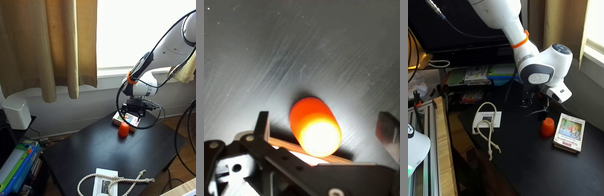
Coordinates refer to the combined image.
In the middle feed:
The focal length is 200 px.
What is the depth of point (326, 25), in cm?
34.4
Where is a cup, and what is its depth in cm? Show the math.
Pixel: (311, 114)
Edges: (296, 138), (334, 116)
Apparent span = sqrt((334 - 296)**2 + (138 - 116)**2) = 44 px
Actual span ~ 6.2 cm
Distance from the camera = focal length * actual span / apparent span = 200 * 6.2 / 44 = 28.2 cm
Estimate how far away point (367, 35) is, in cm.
34.9
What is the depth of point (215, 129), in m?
0.369
